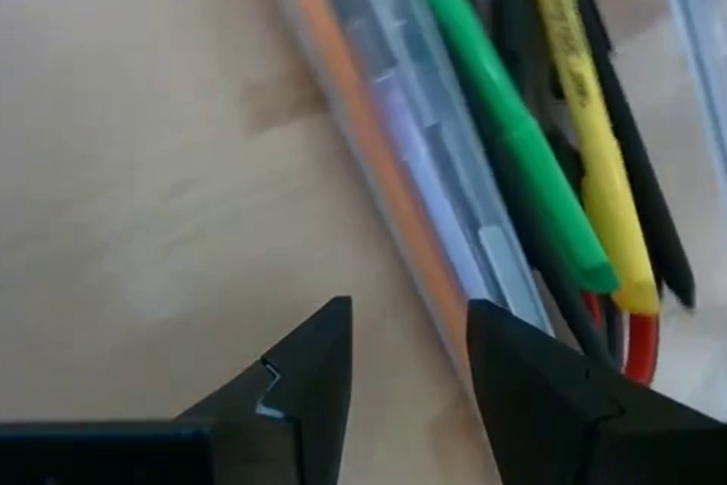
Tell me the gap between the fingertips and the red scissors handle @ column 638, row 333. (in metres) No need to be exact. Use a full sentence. The distance from the fingertips to the red scissors handle @ column 638, row 333 is 0.09 m.
